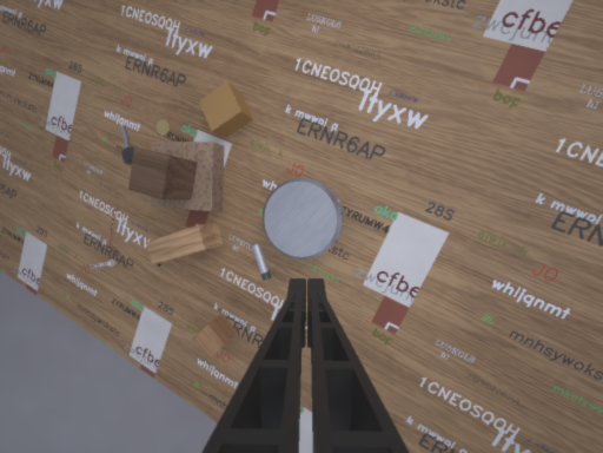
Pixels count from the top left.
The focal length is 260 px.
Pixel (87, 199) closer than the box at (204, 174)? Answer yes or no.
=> no
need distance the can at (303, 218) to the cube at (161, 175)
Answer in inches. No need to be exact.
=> around 6 inches
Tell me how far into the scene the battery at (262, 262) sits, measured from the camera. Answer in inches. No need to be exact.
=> around 12 inches
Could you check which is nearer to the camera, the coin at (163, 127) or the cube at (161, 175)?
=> the cube
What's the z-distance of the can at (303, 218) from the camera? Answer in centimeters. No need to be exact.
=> around 26 centimeters
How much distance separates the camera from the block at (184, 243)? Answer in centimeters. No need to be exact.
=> around 30 centimeters
